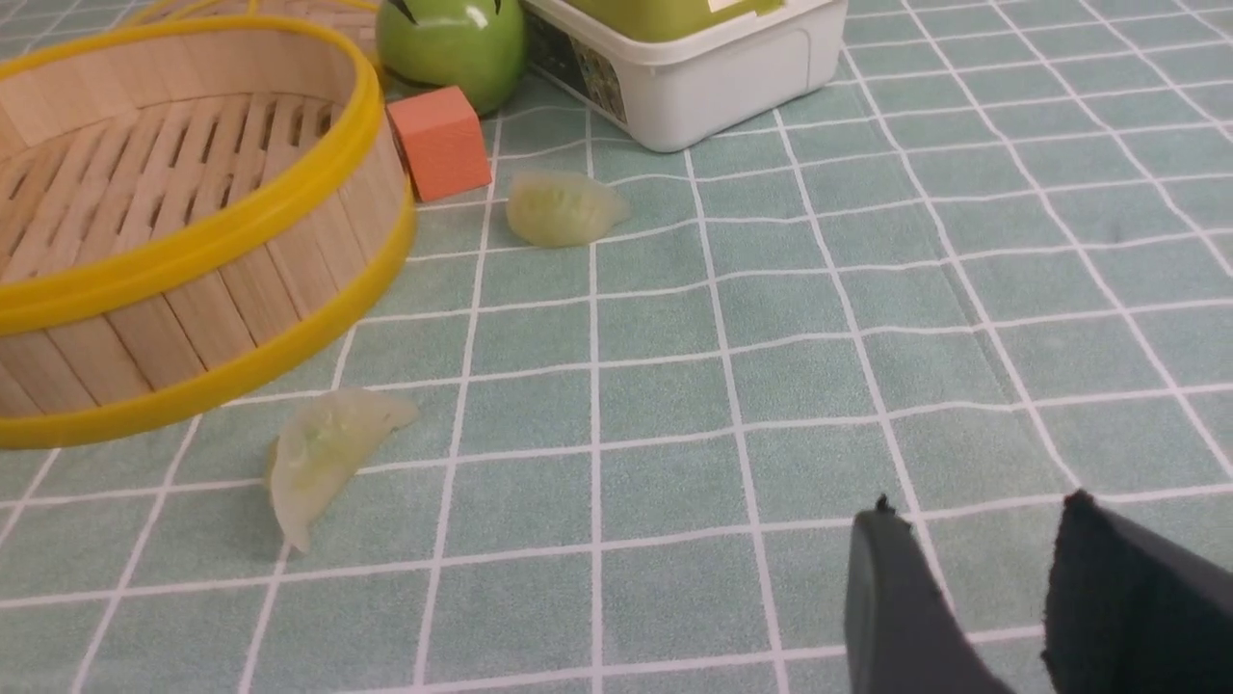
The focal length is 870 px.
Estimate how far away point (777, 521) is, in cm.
26.2
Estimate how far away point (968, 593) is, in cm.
24.0
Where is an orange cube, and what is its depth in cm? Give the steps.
Pixel: (434, 117)
Edges: (427, 93), (456, 194)
Apparent size = √((456 - 427)² + (194 - 93)²) = 105 px
Physical size ≈ 4.7 cm
Depth = focal length × physical size / apparent size = 870 × 4.7 / 105 = 38.9 cm
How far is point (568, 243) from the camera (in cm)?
37.5
